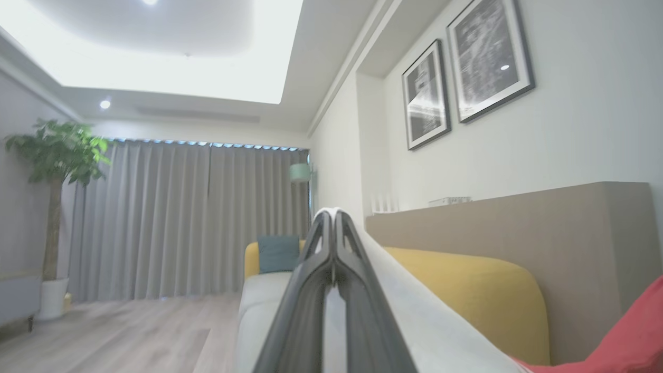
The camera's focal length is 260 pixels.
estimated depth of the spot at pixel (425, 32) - 71.7 inches
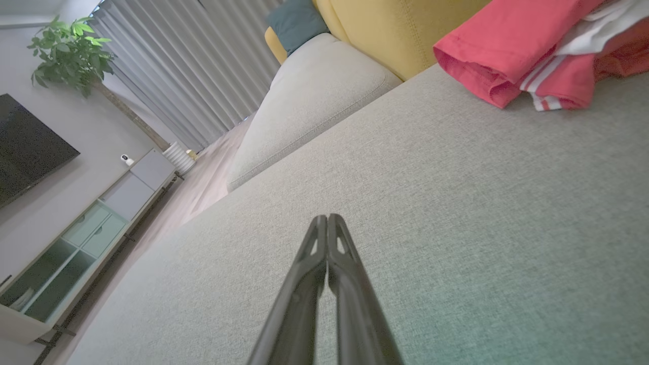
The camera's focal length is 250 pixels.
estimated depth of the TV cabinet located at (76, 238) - 71.9 inches
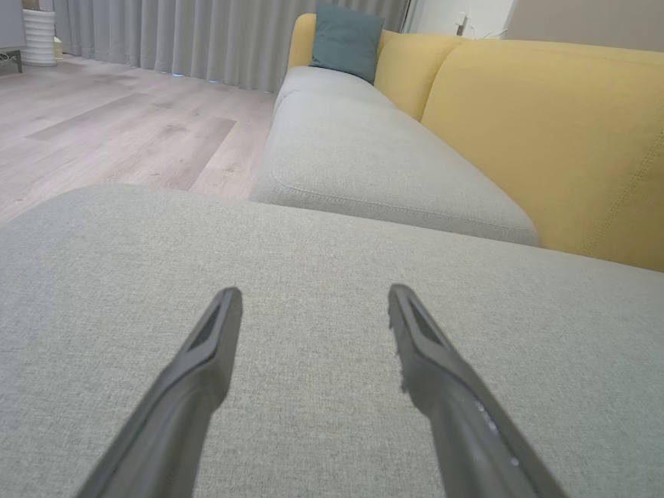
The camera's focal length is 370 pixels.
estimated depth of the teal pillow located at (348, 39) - 100.2 inches
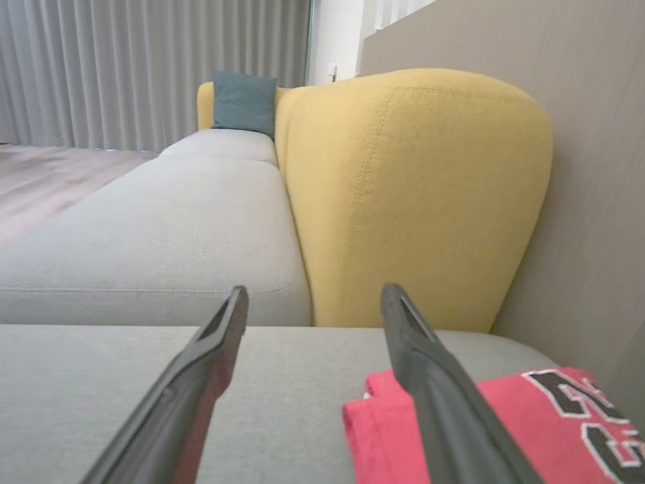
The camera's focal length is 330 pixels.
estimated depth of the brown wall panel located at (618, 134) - 16.3 inches
